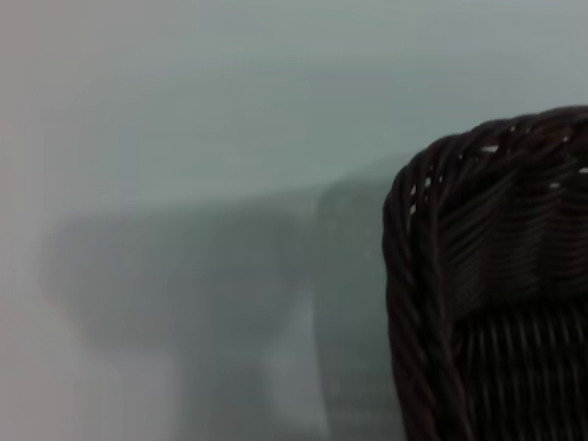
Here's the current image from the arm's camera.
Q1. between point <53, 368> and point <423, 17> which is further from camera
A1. point <423, 17>

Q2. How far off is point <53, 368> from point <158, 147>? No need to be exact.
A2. 4 in

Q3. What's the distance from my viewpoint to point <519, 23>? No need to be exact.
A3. 15 in

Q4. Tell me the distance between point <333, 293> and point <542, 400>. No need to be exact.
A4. 3 in

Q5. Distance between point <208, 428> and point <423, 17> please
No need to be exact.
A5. 8 in

